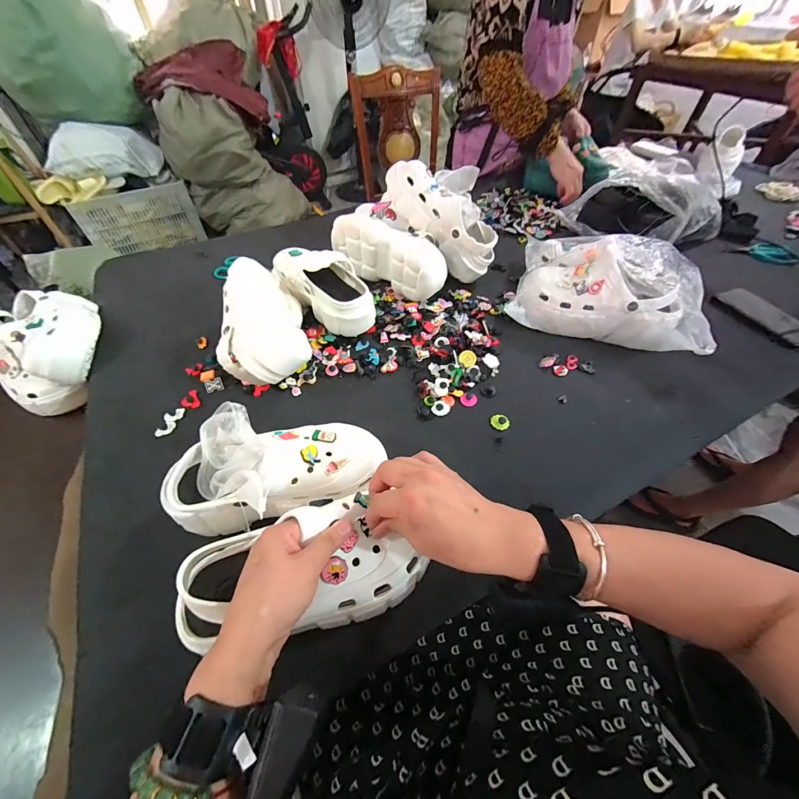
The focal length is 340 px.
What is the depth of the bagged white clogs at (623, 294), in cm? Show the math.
Opposite edges: (504, 309), (716, 344)
Actual size: about 39.9 cm
Apparent size = sqrt((716 - 504)^2 + (344 - 309)^2) = 215 px
Depth = focal length * actual size / apparent size = 340 * 39.9 / 215 = 63.1 cm
